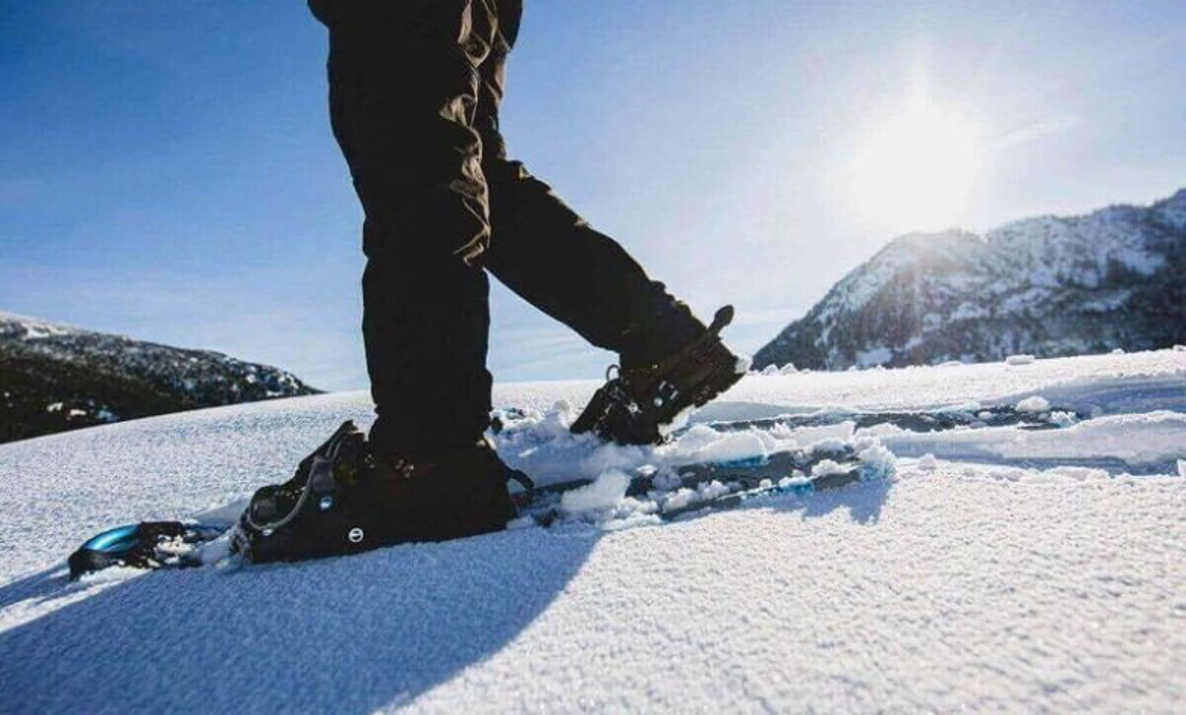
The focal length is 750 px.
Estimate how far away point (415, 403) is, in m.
0.813
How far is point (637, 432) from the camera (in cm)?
110.6
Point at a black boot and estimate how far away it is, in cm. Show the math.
Pixel: (374, 501)
Edge pixels: (241, 519), (526, 479)
Apparent span = √((526 - 241)² + (519 - 479)²) = 288 px
Actual span ≈ 30.0 cm
Distance from the camera = focal length × actual span / apparent span = 750 × 30.0 / 288 = 78.1 cm
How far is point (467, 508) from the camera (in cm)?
79.5
